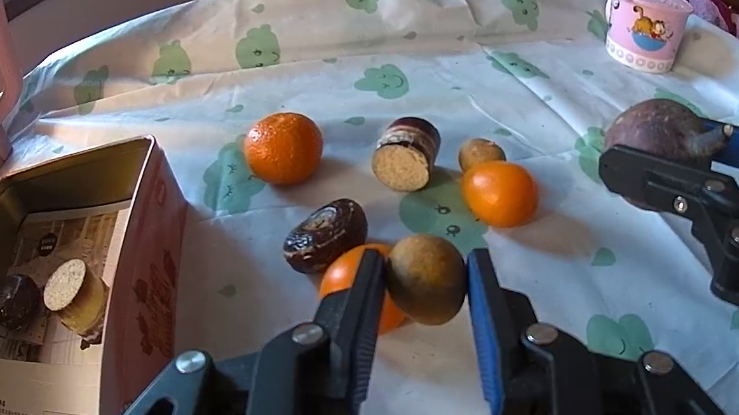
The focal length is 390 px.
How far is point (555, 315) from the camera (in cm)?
15.5
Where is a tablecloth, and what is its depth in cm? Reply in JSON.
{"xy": [563, 255], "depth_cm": 18.1}
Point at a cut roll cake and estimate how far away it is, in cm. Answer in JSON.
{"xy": [408, 153], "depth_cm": 19.9}
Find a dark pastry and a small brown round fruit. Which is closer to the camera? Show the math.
Dark pastry: at (325, 234), depth ≈ 15.8 cm
Small brown round fruit: at (427, 279), depth ≈ 10.8 cm
Comparison: 10.8 < 15.8
Answer: small brown round fruit
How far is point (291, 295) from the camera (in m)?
0.159
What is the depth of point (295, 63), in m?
0.333
